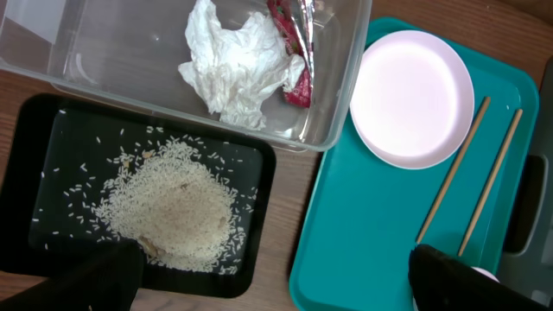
**Question:** How far does the black tray located at <47, 149> sit from the gripper fingertips? (Unit: centimetres) Leave out the unit.
**Answer:** 34.8

**Question:** Does the white tissue located at <240, 66> lie left or right of the jaws?
**Answer:** left

**Question:** How far should the fingers shift up or down, in the wrist frame, to be in line with the white tissue located at <240, 66>? (Unit: centimetres)
**Answer:** up: 2.3

